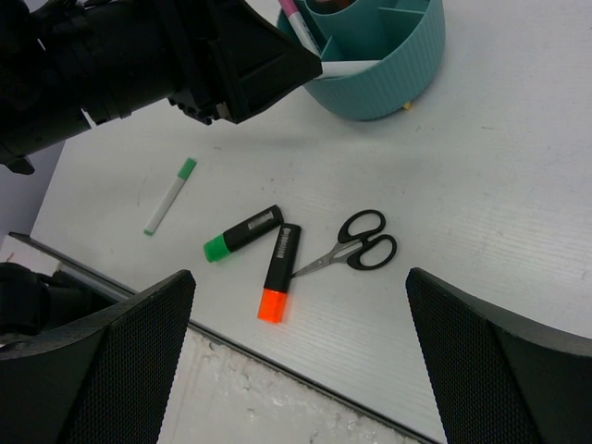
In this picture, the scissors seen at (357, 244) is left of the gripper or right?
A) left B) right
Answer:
B
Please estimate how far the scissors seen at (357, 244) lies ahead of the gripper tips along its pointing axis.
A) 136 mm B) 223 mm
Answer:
A
